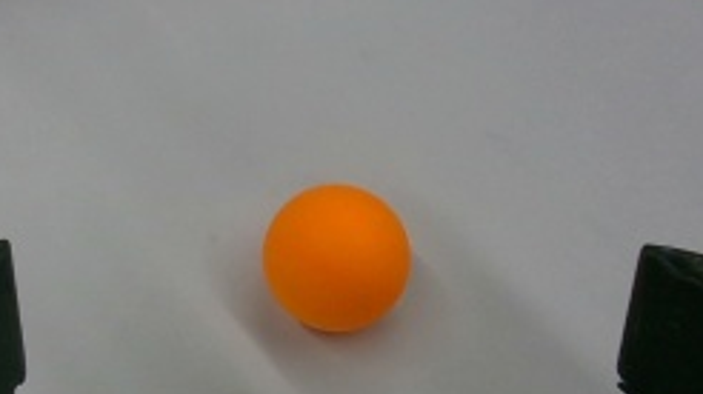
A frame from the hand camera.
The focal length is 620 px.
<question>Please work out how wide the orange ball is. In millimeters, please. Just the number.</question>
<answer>38</answer>
